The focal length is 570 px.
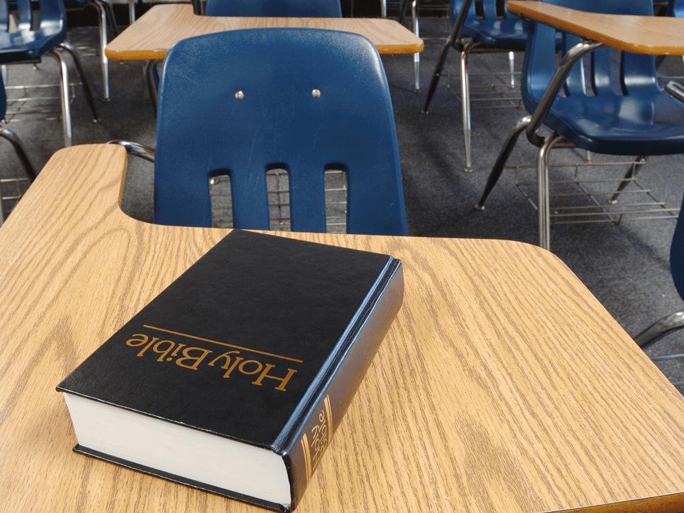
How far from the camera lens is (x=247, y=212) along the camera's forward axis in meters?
1.01

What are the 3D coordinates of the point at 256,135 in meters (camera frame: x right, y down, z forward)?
(-0.15, -0.21, 0.97)

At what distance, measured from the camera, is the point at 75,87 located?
11.9 ft

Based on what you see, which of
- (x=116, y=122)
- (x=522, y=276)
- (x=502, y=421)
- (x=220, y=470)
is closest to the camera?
(x=220, y=470)

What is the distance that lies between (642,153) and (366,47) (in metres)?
1.08

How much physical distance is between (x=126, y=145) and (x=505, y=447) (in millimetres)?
808

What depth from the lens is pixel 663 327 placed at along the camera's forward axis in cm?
107

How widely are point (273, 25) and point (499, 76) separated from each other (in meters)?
2.54

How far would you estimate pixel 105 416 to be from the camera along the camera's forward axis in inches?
14.6

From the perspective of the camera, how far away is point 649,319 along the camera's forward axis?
1.75 meters

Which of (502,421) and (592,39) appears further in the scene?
(592,39)

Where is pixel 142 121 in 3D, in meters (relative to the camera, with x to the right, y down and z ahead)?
(-1.10, -0.75, 3.14)

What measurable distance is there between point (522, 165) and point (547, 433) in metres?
2.32

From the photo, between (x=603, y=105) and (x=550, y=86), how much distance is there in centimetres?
33

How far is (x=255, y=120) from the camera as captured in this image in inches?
37.9

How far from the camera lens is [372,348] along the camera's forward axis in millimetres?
468

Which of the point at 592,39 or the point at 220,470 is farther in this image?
the point at 592,39

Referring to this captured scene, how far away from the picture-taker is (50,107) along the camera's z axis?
329 centimetres

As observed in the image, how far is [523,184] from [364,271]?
220cm

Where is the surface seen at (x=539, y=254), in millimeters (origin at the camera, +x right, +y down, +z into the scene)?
(224, -3, 645)

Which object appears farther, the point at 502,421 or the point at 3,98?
the point at 3,98

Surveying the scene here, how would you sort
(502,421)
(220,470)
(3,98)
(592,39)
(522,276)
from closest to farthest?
(220,470), (502,421), (522,276), (592,39), (3,98)

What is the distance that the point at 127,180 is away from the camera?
249 cm
